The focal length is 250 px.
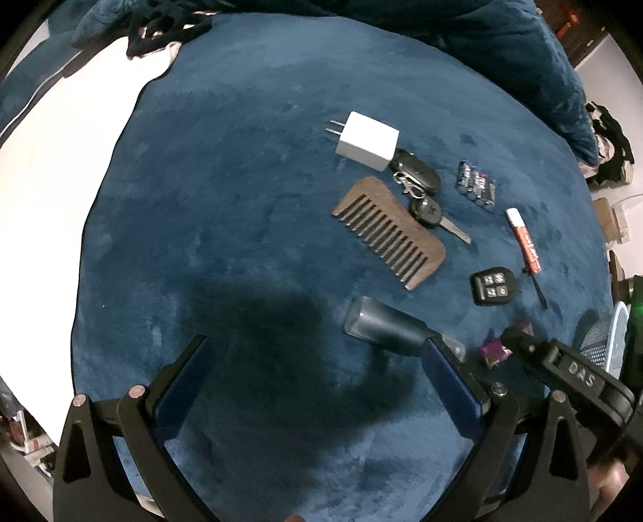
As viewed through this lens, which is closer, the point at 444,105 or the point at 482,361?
the point at 482,361

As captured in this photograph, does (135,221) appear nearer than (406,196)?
Yes

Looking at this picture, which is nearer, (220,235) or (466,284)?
(220,235)

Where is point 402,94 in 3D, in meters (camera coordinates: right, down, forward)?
(0.107, -0.227, 0.252)

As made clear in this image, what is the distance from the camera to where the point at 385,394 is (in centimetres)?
15.1

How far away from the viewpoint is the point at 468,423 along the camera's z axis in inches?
2.38

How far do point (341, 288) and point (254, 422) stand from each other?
10.7cm

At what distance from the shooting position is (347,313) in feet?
0.536

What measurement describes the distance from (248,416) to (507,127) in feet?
1.796

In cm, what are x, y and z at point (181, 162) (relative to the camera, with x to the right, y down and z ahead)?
(-11.8, -9.0, 17.3)

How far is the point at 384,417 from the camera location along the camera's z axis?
0.146 meters

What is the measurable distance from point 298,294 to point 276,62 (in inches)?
11.61

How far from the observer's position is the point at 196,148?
17.9 centimetres

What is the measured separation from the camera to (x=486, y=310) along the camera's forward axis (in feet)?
0.598

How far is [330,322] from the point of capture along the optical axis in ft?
0.524

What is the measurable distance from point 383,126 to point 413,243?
106mm

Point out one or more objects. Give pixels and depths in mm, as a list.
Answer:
- blue blanket (241,181): 177 mm
- black fob (492,287): 179 mm
- grey cylinder (386,325): 144 mm
- white charger (368,141): 181 mm
- purple lighter (494,351): 162 mm
- brown comb (390,233): 182 mm

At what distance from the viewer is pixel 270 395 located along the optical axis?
5.51 inches
